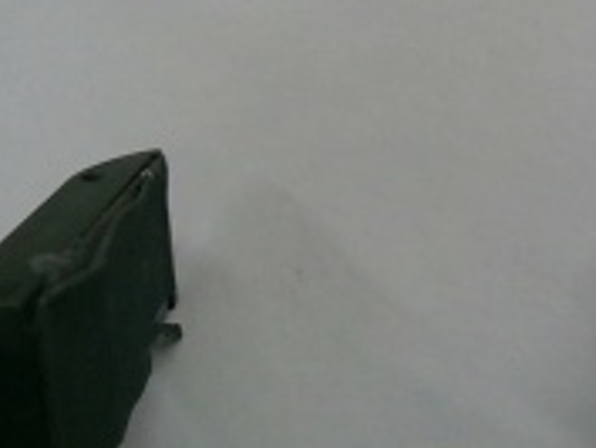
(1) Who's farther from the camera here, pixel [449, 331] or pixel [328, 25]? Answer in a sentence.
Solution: Pixel [328, 25] is further.
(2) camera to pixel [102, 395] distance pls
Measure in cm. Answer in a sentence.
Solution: The depth is 7.5 centimeters.
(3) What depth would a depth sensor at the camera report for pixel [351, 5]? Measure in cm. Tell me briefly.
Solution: Approximately 13.3 centimeters.
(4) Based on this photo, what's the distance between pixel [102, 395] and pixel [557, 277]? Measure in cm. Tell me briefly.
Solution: 6.8 centimeters or so.
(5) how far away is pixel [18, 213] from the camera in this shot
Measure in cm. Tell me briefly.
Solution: Somewhere near 12.2 centimeters.
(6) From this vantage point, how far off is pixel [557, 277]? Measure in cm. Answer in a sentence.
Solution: I'd say 10.9 centimeters.
